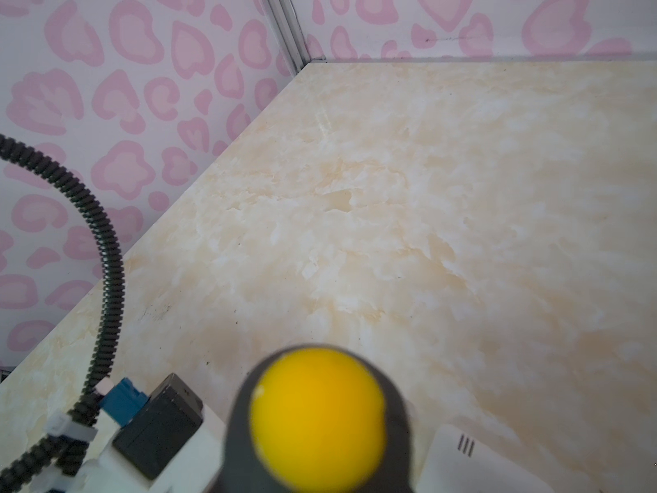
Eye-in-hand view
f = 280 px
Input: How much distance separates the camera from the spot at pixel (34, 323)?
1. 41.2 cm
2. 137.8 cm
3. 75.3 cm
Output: 1.
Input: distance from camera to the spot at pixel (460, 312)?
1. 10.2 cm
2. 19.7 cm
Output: 2.
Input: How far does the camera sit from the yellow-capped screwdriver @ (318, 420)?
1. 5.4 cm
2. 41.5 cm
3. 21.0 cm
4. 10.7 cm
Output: 1.
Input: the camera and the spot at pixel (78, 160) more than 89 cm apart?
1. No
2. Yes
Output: 1.
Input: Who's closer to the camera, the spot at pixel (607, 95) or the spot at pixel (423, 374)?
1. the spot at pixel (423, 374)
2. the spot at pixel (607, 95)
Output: 1.
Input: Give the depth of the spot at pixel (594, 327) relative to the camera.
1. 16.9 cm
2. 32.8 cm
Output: 1.
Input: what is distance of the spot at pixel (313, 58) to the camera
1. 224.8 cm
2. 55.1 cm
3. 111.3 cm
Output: 2.
